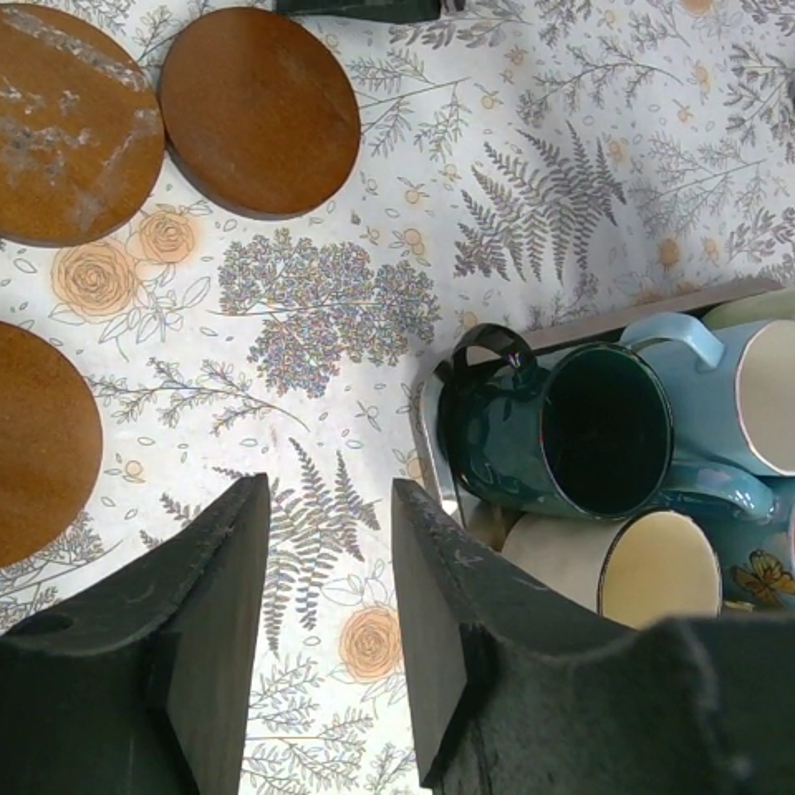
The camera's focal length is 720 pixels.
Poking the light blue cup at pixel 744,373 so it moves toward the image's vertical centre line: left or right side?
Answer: Right.
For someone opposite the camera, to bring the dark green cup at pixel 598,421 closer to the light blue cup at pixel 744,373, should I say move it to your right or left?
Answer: Left.
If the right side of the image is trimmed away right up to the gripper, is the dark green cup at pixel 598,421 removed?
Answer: Yes.
